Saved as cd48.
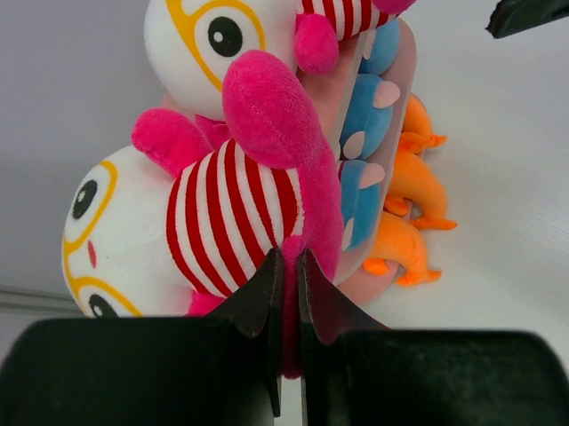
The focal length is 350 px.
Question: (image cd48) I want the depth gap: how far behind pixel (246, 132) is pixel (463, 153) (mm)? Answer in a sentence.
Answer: Taking pixel (246, 132) as the reference, pixel (463, 153) is farther away by 415 mm.

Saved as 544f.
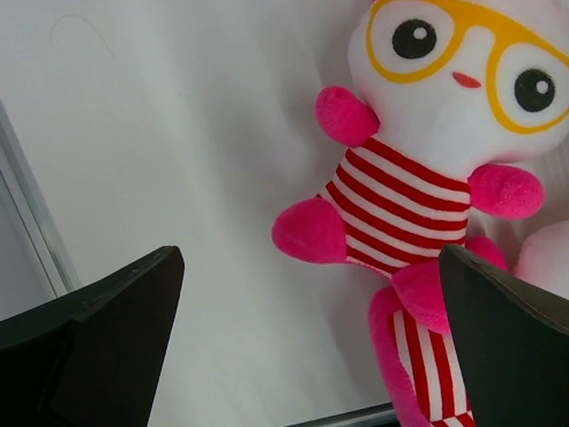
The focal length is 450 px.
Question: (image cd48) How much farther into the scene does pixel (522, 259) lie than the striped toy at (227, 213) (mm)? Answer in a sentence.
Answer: Subtracting the depth of the striped toy at (227, 213) from that of pixel (522, 259) gives 318 mm.

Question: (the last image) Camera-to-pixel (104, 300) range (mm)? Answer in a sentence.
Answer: The distance from the camera to pixel (104, 300) is 99 mm.

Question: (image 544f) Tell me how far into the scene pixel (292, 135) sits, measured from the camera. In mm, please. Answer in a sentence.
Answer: The picture puts pixel (292, 135) at a depth of 305 mm.

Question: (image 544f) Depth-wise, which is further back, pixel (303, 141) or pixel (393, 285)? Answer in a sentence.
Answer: Comparing pixel (393, 285) and pixel (303, 141), the more distant object is pixel (303, 141).

